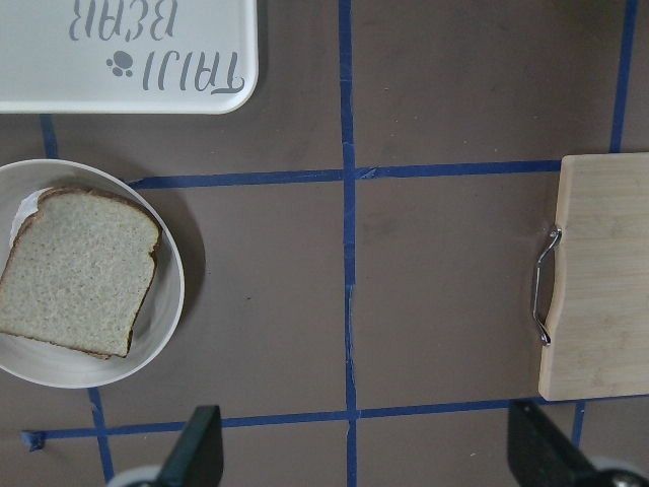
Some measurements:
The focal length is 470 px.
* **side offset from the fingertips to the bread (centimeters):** left 21.1
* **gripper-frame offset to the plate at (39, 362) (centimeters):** left 26.8 / down 7.6 / forward 24.9
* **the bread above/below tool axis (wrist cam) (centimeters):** up 0.8
